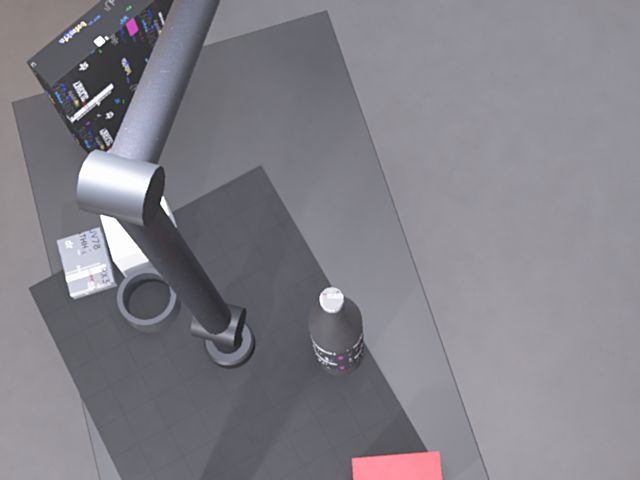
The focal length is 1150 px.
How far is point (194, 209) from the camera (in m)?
1.873
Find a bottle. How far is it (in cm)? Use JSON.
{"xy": [337, 333], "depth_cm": 157.3}
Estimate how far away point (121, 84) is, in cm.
178.3
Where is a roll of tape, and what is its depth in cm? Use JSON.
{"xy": [132, 286], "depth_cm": 181.5}
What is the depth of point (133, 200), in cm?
104.8
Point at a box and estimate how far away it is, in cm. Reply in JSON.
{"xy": [86, 263], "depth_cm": 182.6}
